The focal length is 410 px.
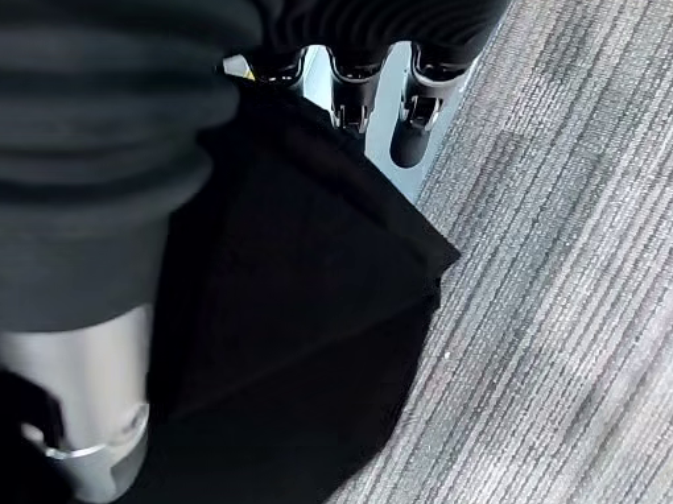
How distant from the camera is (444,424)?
32.2 cm

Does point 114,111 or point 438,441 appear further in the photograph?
point 438,441

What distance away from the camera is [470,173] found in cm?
32.5

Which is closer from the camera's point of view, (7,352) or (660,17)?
(7,352)

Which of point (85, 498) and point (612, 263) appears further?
point (612, 263)

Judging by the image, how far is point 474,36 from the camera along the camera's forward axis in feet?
0.32

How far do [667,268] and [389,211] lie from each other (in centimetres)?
26.1

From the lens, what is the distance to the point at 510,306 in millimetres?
311

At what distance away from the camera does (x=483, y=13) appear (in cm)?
9.0

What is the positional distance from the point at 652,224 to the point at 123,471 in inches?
12.99

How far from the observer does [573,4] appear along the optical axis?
310mm

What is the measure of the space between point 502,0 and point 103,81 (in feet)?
0.26

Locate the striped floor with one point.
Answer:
[601,335]

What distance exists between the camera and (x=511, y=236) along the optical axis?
314 millimetres

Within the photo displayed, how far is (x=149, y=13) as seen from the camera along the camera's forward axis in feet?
0.14

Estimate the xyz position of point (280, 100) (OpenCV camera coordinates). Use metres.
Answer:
(-0.014, -0.037, 0.105)

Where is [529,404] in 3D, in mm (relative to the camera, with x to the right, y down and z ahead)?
(139, 110, 302)
